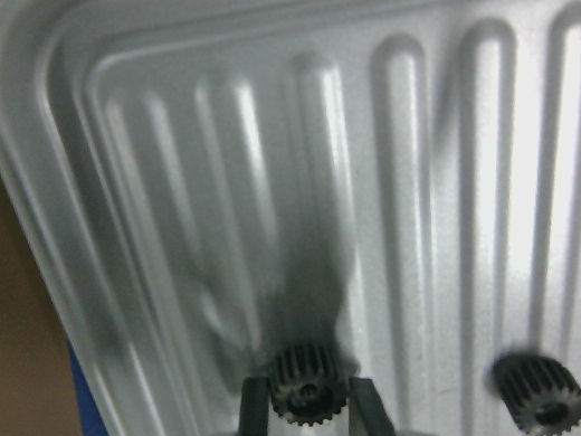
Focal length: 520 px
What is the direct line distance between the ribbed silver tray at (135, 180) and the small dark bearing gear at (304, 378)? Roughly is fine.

about 7 cm

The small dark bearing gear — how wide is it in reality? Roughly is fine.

about 2 cm

